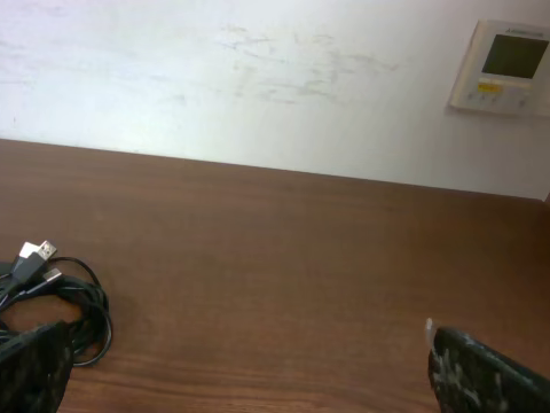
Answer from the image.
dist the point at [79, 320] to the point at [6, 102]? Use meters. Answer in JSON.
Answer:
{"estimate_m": 0.455}
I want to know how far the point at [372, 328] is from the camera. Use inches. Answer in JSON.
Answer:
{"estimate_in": 13.6}
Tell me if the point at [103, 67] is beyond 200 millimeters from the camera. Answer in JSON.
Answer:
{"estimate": true}
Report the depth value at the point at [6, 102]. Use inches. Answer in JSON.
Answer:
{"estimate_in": 21.9}
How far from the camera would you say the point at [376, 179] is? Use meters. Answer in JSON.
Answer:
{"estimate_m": 0.663}
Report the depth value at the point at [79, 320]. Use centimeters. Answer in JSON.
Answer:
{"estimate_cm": 28.7}
